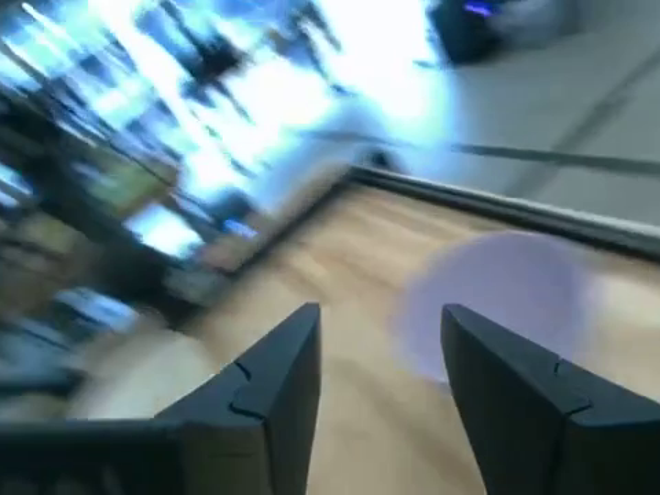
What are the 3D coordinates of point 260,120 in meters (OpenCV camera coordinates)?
(-0.640, -1.185, 4.196)

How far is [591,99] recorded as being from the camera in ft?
7.472

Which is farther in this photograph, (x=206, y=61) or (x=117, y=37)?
(x=206, y=61)

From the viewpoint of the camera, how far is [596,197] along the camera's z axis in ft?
5.701

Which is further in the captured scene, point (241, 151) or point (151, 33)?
point (241, 151)

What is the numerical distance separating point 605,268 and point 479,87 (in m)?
3.147

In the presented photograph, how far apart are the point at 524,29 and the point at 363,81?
1.617 metres

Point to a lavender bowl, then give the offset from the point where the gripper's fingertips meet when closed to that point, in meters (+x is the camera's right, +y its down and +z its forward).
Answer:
(506, 279), offset (0.138, 0.010, 0.274)

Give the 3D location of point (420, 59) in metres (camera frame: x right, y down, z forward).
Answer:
(0.879, -1.823, 4.288)

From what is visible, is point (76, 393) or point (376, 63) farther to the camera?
point (376, 63)

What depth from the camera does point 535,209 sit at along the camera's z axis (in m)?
0.471

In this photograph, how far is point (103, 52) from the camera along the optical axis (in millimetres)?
3387

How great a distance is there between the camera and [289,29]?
4.035m

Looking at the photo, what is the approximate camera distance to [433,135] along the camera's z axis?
293.8cm

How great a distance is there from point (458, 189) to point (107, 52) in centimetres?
363.2

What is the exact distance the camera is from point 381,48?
14.365 ft

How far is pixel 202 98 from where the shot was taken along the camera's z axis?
3893mm

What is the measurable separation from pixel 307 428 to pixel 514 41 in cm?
405.7
